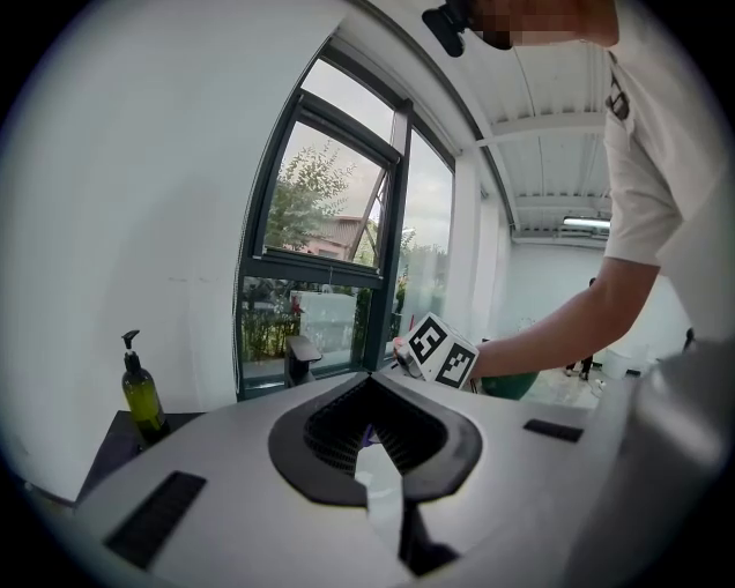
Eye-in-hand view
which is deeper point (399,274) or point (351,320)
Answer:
Point (399,274)
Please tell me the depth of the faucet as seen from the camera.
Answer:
About 27 centimetres
